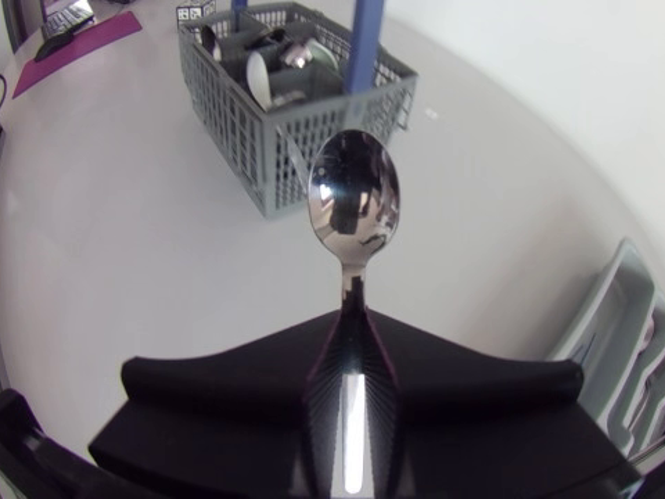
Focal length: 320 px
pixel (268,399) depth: 1.8 in
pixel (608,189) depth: 16.6 in
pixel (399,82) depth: 8.7 in
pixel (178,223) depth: 10.5 in
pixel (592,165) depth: 17.6 in
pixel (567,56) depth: 14.8 in
